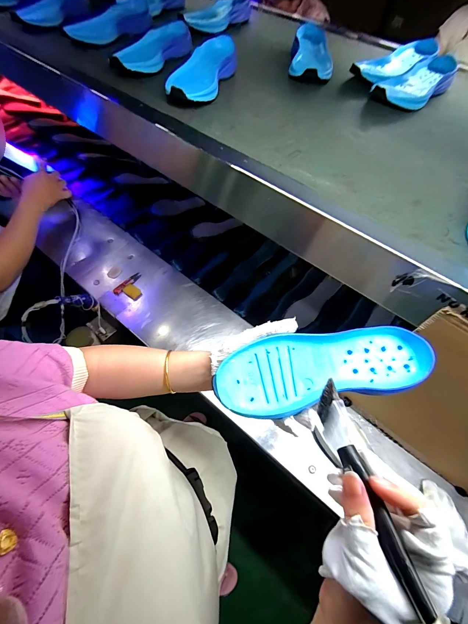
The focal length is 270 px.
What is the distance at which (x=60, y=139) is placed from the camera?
3.557 feet

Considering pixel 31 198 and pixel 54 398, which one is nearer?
pixel 54 398

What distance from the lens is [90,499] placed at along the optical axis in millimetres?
192

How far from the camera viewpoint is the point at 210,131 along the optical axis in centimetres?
49.5

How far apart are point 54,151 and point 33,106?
0.381 m

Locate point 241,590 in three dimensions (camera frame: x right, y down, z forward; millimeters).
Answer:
(29, 1058, 981)

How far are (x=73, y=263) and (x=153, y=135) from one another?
21.00 inches

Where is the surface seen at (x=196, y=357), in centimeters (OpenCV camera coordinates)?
(-5.3, 6.5, 36.9)

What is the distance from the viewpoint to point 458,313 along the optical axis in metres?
0.357

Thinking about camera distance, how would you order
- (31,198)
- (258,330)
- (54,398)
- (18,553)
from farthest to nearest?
(31,198), (258,330), (54,398), (18,553)

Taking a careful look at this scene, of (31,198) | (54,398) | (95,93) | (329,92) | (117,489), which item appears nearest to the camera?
(117,489)

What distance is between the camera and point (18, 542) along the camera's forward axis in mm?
154

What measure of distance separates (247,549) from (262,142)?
1.464 metres

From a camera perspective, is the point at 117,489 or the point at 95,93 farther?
the point at 95,93

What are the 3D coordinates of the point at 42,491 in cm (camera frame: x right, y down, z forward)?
(-13.5, 12.6, 18.0)

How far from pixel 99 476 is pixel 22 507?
0.181 ft

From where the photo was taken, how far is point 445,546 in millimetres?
174

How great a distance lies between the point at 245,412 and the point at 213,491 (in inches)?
6.36

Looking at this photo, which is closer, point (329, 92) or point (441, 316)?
point (441, 316)

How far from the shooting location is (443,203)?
44.1 cm

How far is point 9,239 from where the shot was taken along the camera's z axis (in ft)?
2.362

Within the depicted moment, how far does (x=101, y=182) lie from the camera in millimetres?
1092

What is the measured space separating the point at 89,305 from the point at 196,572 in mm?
688
